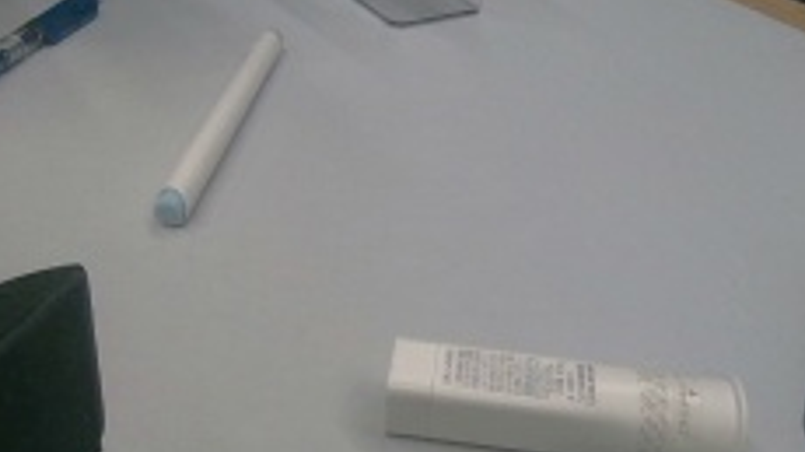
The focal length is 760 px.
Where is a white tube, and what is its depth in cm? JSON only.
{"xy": [568, 404], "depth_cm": 18.7}
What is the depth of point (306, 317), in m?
0.236
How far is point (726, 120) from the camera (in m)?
0.349
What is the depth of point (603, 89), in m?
0.367
